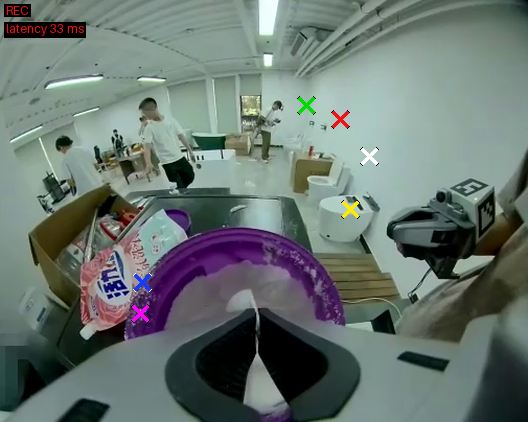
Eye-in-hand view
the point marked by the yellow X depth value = 5.4 ft
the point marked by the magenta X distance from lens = 0.3 ft
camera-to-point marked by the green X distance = 14.0 ft
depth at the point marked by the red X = 8.1 ft
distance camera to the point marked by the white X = 5.8 ft
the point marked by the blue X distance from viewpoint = 0.3 ft
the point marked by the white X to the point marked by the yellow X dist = 2.5 ft
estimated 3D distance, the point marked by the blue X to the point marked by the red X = 10.6 ft
